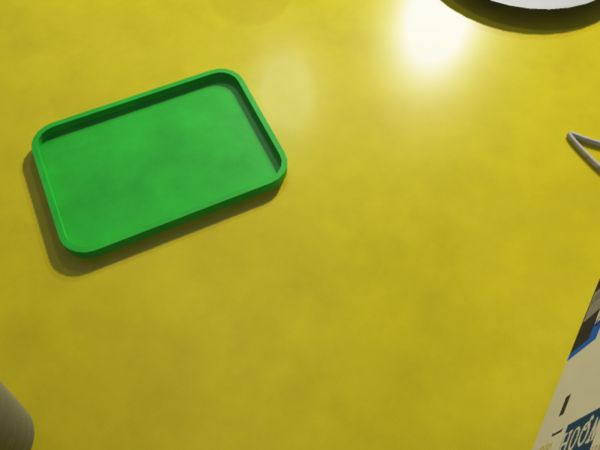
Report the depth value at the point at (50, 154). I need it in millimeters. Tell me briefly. It's roughly 537 millimeters from the lens.
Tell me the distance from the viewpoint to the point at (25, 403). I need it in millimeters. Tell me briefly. 431 millimeters.
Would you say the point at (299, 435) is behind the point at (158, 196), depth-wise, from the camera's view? No.
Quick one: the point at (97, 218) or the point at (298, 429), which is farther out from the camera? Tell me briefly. That's the point at (97, 218).
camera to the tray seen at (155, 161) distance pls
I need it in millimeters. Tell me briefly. The tray seen at (155, 161) sits about 534 millimeters away.
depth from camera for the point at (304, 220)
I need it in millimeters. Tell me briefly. I'd estimate 509 millimeters.
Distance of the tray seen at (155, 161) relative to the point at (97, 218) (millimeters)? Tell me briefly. I'd say 72 millimeters.
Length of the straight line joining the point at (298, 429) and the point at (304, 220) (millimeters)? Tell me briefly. Around 170 millimeters, point to point.
